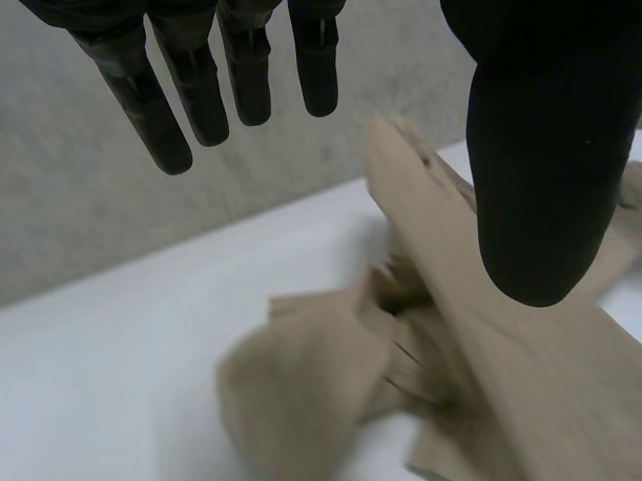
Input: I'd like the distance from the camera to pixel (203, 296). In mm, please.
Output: About 581mm
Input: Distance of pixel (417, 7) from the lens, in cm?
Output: About 82.9cm
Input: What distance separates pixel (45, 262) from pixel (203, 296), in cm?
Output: About 28.1cm
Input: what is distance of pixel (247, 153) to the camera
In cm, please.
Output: About 75.0cm
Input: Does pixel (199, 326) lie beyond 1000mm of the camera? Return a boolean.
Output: False
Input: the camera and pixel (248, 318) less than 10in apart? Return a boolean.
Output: False
